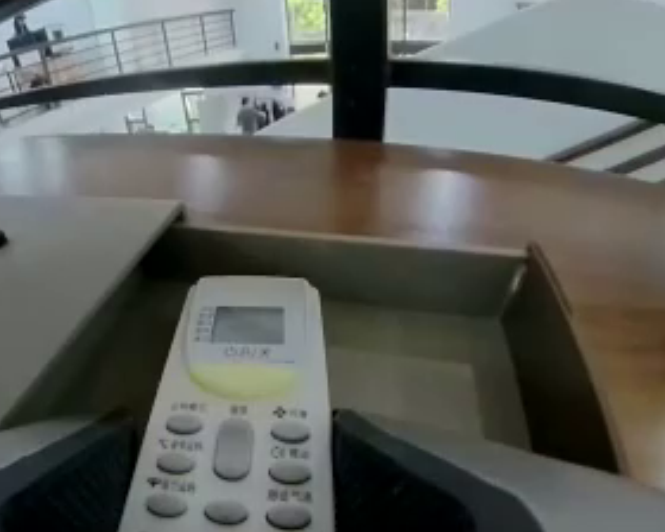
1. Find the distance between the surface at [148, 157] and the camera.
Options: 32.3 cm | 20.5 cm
32.3 cm
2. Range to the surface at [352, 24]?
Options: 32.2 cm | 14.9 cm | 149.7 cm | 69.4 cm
32.2 cm
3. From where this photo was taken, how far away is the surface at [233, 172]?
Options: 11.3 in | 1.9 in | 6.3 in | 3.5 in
11.3 in
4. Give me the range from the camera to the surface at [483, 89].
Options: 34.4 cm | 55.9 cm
34.4 cm
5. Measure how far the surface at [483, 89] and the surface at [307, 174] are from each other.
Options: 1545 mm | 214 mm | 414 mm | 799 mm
214 mm
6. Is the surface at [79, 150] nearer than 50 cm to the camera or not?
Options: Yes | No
Yes
